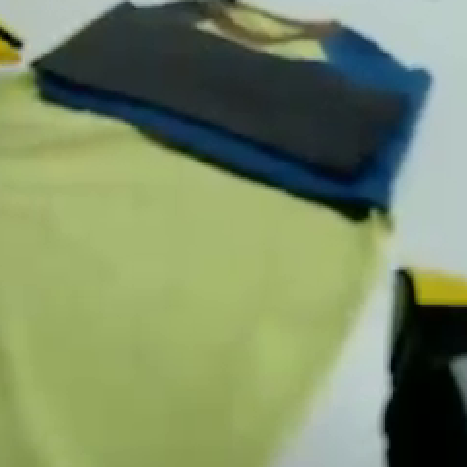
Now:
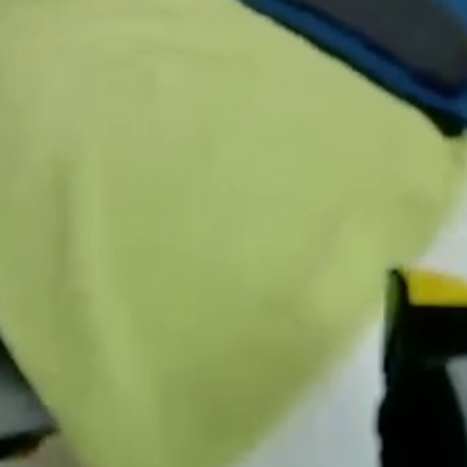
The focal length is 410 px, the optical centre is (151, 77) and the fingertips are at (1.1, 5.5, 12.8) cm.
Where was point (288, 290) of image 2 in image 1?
[212, 404]
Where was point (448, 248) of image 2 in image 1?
[363, 338]
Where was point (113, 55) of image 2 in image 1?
[14, 203]
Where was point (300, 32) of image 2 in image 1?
[193, 148]
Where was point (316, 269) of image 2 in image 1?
[236, 384]
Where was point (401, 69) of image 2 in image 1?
[297, 164]
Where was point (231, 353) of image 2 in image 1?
[167, 461]
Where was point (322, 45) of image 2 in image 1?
[215, 159]
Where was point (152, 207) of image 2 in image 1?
[71, 343]
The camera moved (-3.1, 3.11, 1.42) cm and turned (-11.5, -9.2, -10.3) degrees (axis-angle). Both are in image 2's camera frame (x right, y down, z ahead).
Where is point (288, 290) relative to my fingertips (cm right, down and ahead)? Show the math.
In image 1: (212, 404)
Lens distortion: too large to triangulate
Depth ≈ 14.4 cm
Right of the camera ≈ 5.6 cm
Down from the camera ≈ 8.7 cm
From the fingertips = (right, down, depth) - fingertips = (5.6, 8.7, 14.4) - (1.1, 5.5, 12.8) = (4.5, 3.2, 1.6) cm
Between the fingers? no
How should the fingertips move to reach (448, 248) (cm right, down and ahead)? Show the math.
In image 1: (363, 338)
Lens distortion: too large to triangulate
Depth ≈ 13.9 cm
Right of the camera ≈ 13.6 cm
Down from the camera ≈ 7.8 cm
From the fingertips = (right, down, depth) - fingertips = (13.6, 7.8, 13.9) - (1.1, 5.5, 12.8) = (12.5, 2.3, 1.1) cm
Between the fingers? no
